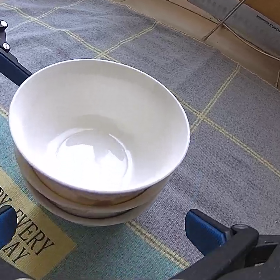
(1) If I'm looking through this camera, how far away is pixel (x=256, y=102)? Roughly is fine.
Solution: Looks like 35 centimeters.
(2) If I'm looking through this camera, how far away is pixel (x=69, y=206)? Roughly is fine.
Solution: Looks like 14 centimeters.
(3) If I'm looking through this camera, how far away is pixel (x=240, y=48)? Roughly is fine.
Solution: Looks like 44 centimeters.
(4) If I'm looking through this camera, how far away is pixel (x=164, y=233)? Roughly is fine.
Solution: Looks like 21 centimeters.
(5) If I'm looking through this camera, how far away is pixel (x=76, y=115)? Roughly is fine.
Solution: Looks like 18 centimeters.
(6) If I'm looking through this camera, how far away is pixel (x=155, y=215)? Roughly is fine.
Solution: Looks like 22 centimeters.
